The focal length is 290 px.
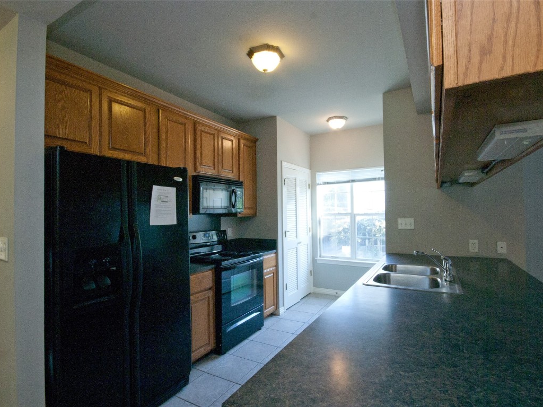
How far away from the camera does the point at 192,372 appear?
7.97 ft

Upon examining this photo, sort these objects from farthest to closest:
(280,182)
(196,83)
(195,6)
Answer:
(280,182) → (196,83) → (195,6)

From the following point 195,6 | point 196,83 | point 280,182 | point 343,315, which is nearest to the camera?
point 343,315

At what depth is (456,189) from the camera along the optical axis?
253 centimetres

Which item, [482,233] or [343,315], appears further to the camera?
[482,233]

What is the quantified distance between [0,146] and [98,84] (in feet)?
2.54

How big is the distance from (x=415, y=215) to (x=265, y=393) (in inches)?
97.4

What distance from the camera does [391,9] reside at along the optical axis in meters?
1.72

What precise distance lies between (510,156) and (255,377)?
3.95 ft

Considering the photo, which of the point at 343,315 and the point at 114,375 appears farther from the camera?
the point at 114,375

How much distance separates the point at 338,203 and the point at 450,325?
353cm

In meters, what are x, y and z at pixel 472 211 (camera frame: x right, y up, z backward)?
(1.77, -0.07, -2.45)

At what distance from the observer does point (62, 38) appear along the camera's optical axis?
204cm

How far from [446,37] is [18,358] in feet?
6.77

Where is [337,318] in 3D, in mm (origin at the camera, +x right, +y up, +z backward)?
(271, -470, -1161)

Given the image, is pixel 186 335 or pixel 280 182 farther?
pixel 280 182

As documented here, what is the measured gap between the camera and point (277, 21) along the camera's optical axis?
1.85 meters

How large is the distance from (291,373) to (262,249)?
2951 millimetres

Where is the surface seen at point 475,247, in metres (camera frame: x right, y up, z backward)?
(1.79, -0.39, -2.44)

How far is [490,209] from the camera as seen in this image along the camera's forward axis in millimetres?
2384

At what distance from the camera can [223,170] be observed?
3235 mm

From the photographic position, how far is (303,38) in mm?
2030

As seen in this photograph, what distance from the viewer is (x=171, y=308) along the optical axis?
210cm
